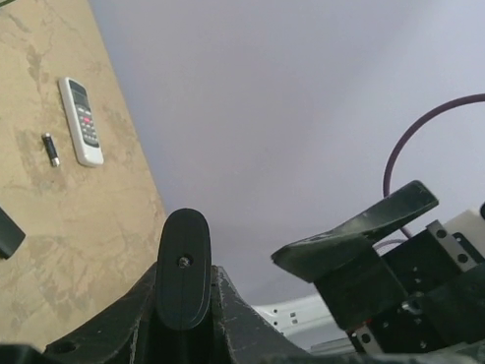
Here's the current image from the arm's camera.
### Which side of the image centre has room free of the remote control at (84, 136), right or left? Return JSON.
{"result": "right"}

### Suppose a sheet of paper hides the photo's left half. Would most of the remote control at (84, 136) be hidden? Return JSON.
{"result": "yes"}

